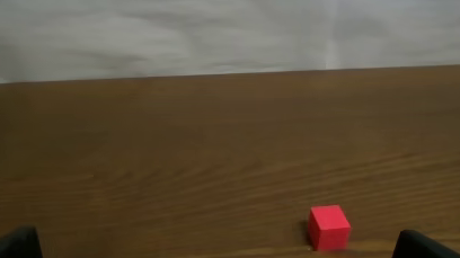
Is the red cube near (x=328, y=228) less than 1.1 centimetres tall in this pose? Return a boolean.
false
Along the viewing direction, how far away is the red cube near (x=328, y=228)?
It's roughly 29.8 centimetres from the lens.
